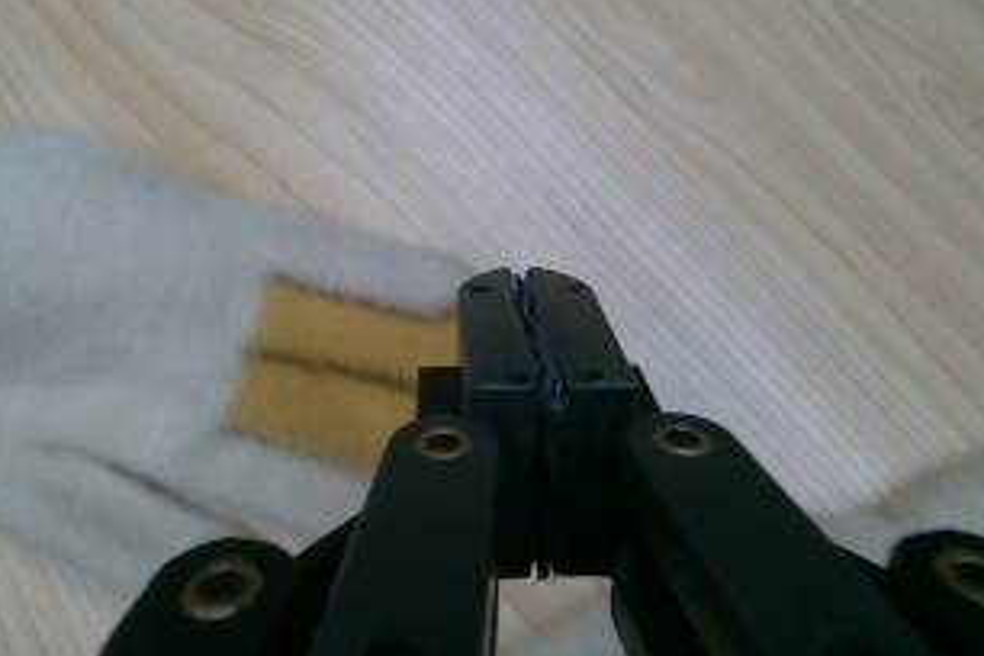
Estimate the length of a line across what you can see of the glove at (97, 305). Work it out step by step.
Real span: about 9.7 cm
Opposite edges: (23, 535), (144, 165)
Apparent span = sqrt((144 - 23)^2 + (535 - 165)^2) = 389 px
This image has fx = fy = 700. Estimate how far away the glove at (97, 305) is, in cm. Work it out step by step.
Distance from the camera = focal length * real span / apparent span = 700 * 9.7 / 389 = 17.5 cm
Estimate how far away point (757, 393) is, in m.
0.183
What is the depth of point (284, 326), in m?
0.181
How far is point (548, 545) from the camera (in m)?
0.078
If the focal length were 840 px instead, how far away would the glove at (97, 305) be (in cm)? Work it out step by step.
Distance from the camera = focal length * real span / apparent span = 840 * 9.7 / 389 = 20.9 cm
